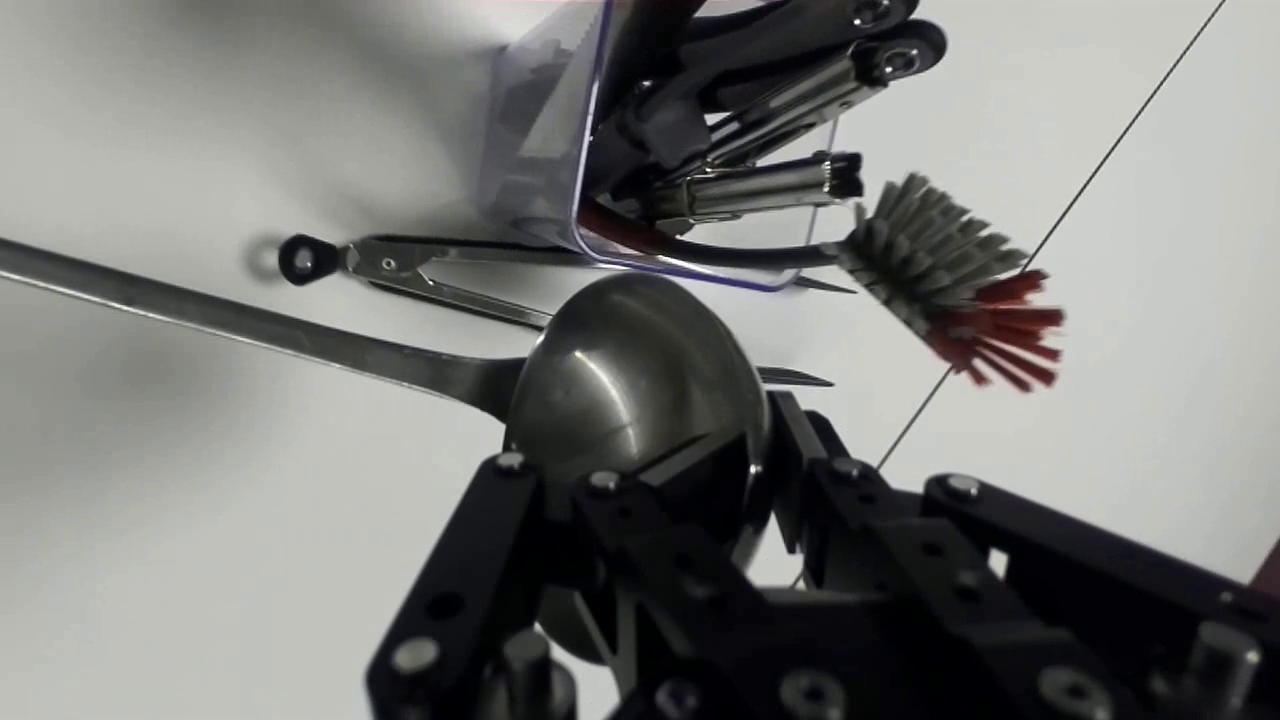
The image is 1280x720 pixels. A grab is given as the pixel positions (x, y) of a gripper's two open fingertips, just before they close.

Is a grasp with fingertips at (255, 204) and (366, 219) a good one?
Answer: No

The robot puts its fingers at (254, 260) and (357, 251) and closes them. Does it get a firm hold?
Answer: Yes

